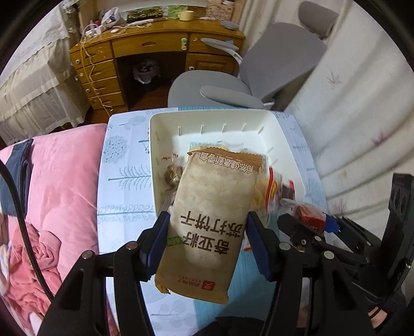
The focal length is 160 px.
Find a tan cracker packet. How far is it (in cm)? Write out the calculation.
Pixel: (211, 222)
Endpoints: (170, 212), (244, 233)
Span in pixels = sqrt((244 - 170)^2 + (233 - 212)^2) = 77 px
Physical span: about 5.6 cm
Distance from the camera = focal length * physical span / span in pixels = 160 * 5.6 / 77 = 11.6 cm
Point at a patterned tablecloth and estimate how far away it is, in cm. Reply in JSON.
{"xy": [121, 165], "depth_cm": 36.1}
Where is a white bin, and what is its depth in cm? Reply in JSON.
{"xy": [279, 148], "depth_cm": 38.3}
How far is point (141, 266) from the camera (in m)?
0.067
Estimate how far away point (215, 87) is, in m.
0.480
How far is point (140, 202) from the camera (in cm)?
33.8
